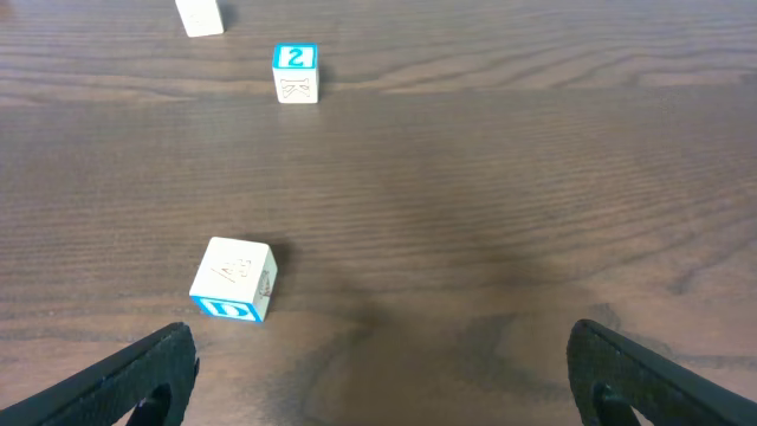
If the block at <232, 285> is the target, which direction of camera turn would correct the aim, left or right?
Left.

If the photo is rotated 90 degrees clockwise, which ends up farther right: the block at <232, 285> or the cube at <198, 25>?
The cube.

Judging sizes from this photo as if everything were the same distance away, would you underestimate or overestimate the size of the block at <232, 285> relative to the cube at <198, 25>?
Overestimate.

